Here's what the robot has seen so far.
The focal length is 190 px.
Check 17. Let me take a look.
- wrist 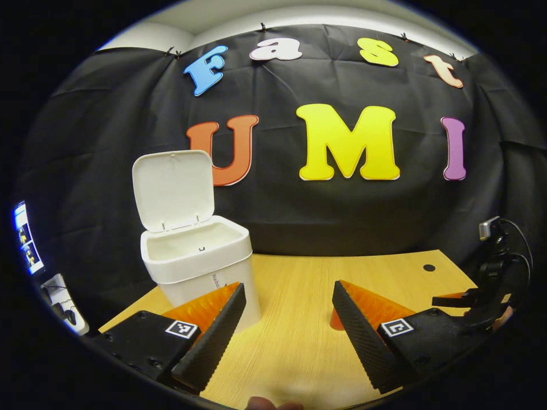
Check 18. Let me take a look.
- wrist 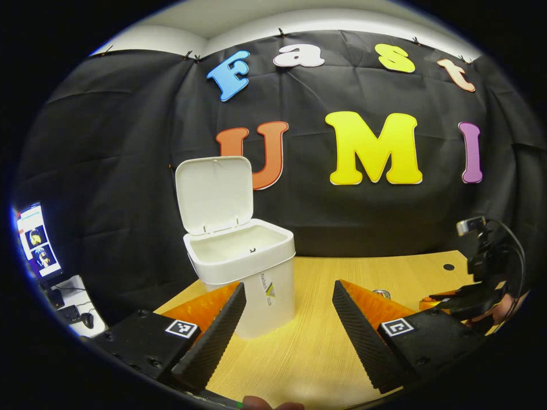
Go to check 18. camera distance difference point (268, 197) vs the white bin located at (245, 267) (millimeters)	444
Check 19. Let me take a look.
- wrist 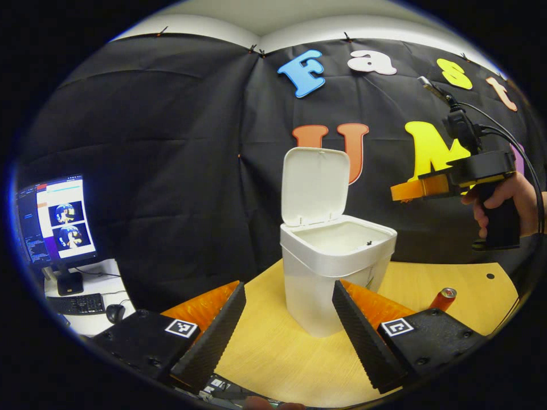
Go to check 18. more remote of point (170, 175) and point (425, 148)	point (170, 175)
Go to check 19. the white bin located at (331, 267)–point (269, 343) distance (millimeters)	293
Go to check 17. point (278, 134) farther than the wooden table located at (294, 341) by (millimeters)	300
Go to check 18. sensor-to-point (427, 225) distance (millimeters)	526
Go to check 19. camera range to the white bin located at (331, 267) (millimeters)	252
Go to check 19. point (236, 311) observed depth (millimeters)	113
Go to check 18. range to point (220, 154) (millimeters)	786
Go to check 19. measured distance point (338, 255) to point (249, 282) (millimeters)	447
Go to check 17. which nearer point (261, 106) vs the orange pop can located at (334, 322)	orange pop can located at (334, 322)
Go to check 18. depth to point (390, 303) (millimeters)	85
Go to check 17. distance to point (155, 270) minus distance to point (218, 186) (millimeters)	-490
